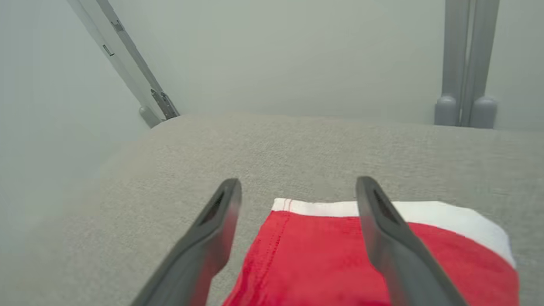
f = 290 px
hey which is further back, the spot at (152,301) or the spot at (273,79)
spot at (273,79)
So how far away from us is the spot at (249,129) in this picture (mm)?
447
Tell me the distance from the camera to the spot at (493,66). In mm, please.
478
Estimate how far from the lens the spot at (504,31) is. In mm, please.
439
Where along the depth axis is the spot at (240,152), counting from the camera (mm)?
391
The spot at (438,178) is less than 100 mm from camera, true? (yes/no)
no
